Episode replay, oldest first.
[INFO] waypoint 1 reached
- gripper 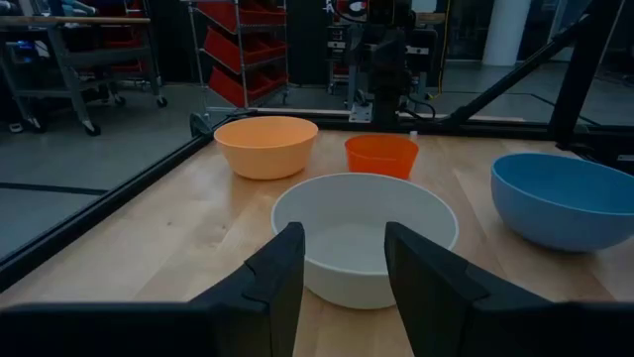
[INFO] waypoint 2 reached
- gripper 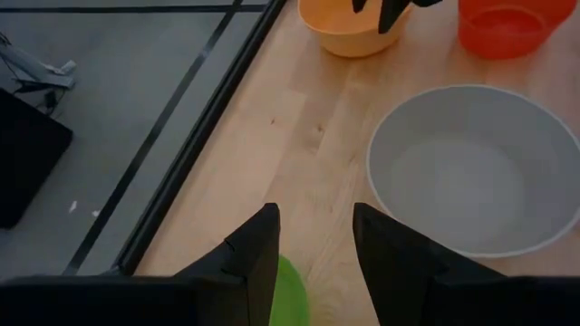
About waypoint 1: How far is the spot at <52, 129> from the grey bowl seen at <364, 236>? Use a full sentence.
The real-world distance between the spot at <52, 129> and the grey bowl seen at <364, 236> is approximately 370.0 centimeters.

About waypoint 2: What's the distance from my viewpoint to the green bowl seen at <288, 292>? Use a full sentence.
From the lens, the green bowl seen at <288, 292> is about 30.2 centimeters away.

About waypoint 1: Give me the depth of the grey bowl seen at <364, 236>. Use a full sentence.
Relative to the camera, the grey bowl seen at <364, 236> sits at a depth of 36.3 centimeters.

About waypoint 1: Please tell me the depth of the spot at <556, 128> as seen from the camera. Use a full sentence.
The camera sees the spot at <556, 128> at a depth of 67.0 centimeters.

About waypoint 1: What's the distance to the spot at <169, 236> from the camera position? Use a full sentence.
Looking through the camera, the spot at <169, 236> is about 38.0 centimeters away.

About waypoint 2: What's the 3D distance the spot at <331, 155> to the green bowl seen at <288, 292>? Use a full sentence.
The real-world distance between the spot at <331, 155> and the green bowl seen at <288, 292> is approximately 16.7 centimeters.

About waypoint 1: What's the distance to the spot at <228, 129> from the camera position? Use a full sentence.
Measured from the camera, the spot at <228, 129> is 57.9 centimeters away.

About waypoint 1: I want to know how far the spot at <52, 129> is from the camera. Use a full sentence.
Along the camera's viewing axis, the spot at <52, 129> is 297.6 centimeters out.

